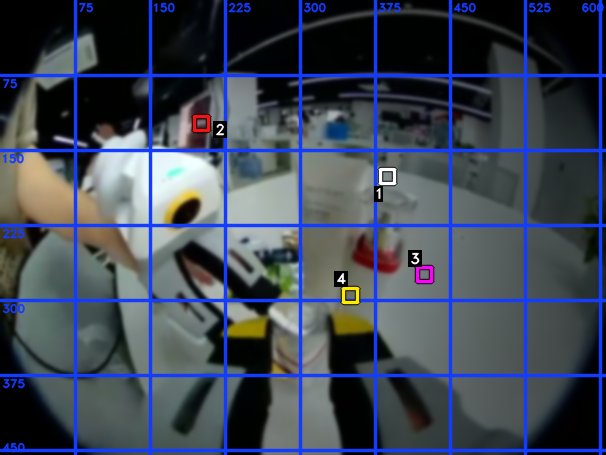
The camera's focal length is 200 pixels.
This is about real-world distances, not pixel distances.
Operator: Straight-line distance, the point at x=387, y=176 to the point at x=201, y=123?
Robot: 79.1 centimetres.
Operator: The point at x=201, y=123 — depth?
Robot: 55.5 centimetres.
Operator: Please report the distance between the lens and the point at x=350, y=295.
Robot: 15.3 centimetres.
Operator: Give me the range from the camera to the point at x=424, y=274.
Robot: 27.7 centimetres.
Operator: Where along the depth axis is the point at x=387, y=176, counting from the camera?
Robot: 82.0 centimetres.
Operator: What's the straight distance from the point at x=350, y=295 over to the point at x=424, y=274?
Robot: 20.7 centimetres.
